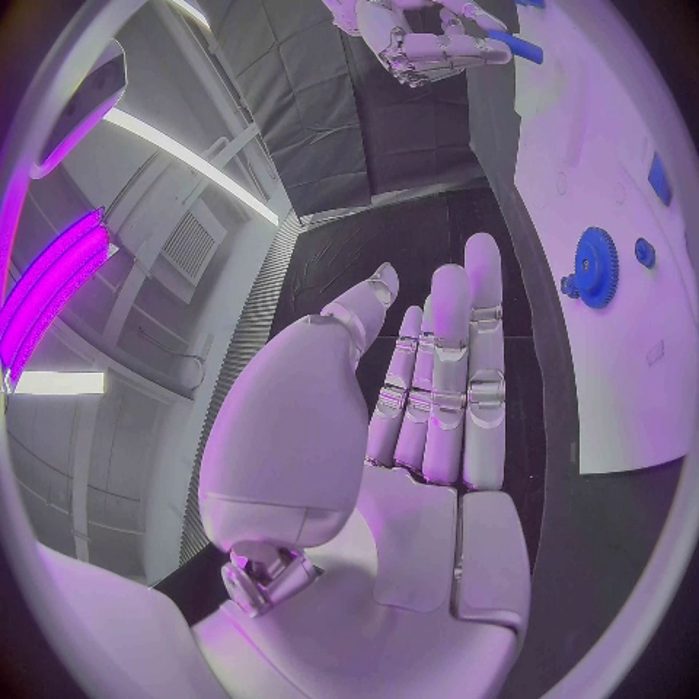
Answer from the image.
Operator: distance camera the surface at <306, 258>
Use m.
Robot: About 1.190 metres.
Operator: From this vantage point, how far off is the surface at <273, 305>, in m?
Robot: About 1.187 metres.
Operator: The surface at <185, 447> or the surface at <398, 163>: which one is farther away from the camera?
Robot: The surface at <185, 447>.
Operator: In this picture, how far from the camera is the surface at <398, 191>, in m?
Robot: About 1.077 metres.
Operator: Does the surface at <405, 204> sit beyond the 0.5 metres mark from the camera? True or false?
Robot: True.
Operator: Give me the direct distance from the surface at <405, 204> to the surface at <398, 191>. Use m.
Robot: About 0.137 metres.
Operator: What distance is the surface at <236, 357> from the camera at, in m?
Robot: About 1.180 metres.
